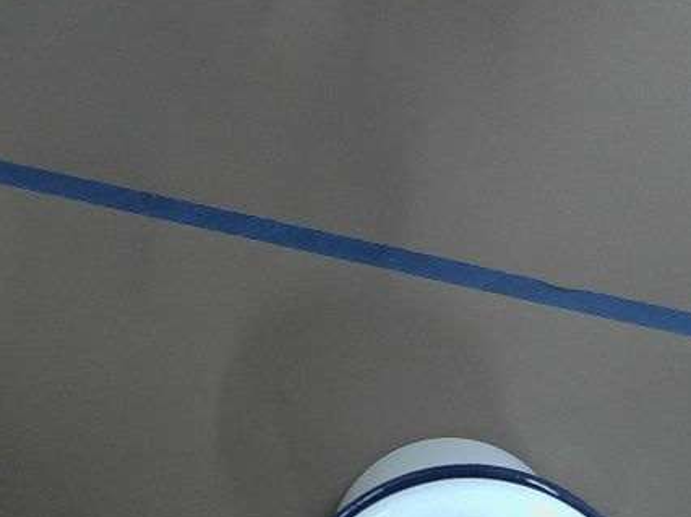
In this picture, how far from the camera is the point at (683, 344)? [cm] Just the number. 30.0
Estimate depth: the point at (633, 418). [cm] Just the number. 29.9
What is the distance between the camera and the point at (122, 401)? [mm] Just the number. 315
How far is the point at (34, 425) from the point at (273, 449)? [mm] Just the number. 98
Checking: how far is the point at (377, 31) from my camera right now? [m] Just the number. 0.322
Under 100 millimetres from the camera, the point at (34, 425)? nope
